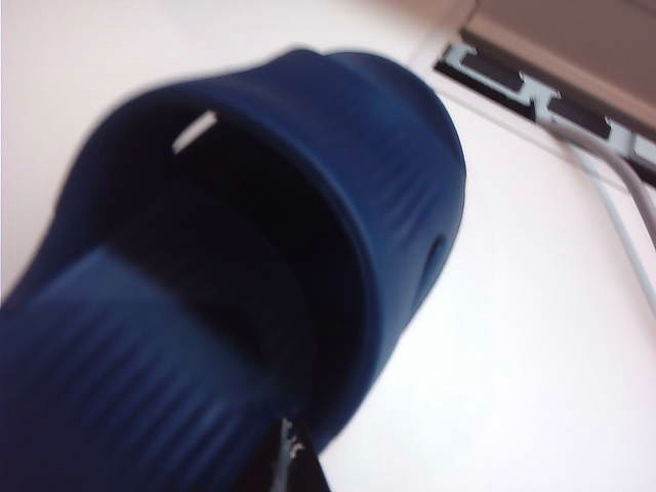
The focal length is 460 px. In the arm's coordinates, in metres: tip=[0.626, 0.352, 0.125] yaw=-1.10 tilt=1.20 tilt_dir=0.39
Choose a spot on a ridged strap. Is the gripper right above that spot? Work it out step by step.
Ridged strap: pixel (338, 205)
Spot straight below the gripper: (259, 482)
Gap right in the picture ≈ 0.005 m
Gap up in the picture ≈ 0.048 m
Picture right, in the arm's axes = (cos(yaw), sin(yaw)) = (cos(-1.10), sin(-1.10)) = (0.454, -0.891)
Picture up, in the arm's axes = (-sin(yaw), cos(yaw)) = (0.891, 0.454)
Move = gap right · picture right + gap up · picture up = 0.005 · (0.454, -0.891) + 0.048 · (0.891, 0.454) = (0.045, 0.017) m
Target = tip + move = (0.626, 0.352) + (0.045, 0.017) = (0.671, 0.369) m
Distance to move = √(0.045² + 0.017²) = 0.048 m
Lined up (within 0.02 m)? 0.048 ≥ 0.02, so no
